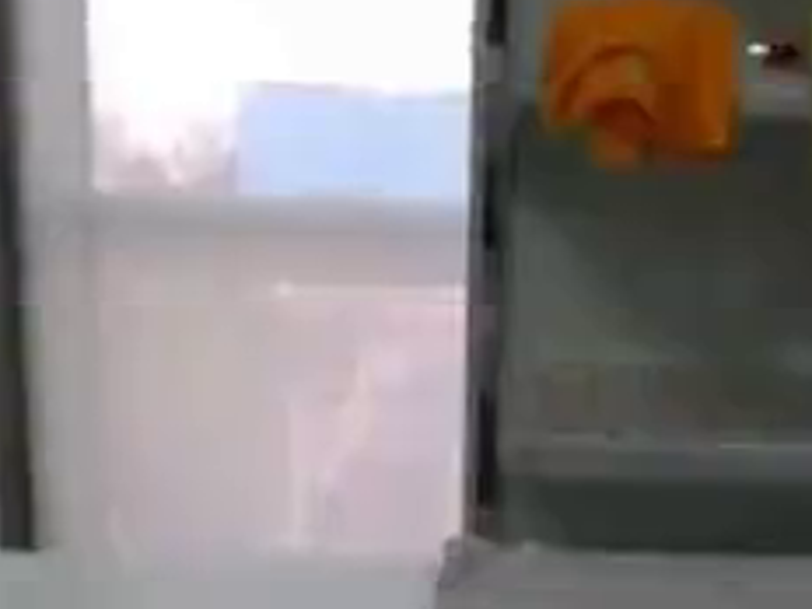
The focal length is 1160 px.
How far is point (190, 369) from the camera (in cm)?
171.9
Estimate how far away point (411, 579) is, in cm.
58.3
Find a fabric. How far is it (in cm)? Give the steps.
Location: (638, 64)
Edges: (544, 80), (736, 80)
Span in the image = 736 - 544 = 192 px
Physical span ≈ 18.2 cm
Distance = focal length * physical span / span in the image = 1160 * 18.2 / 192 = 110.0 cm
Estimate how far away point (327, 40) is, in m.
1.618
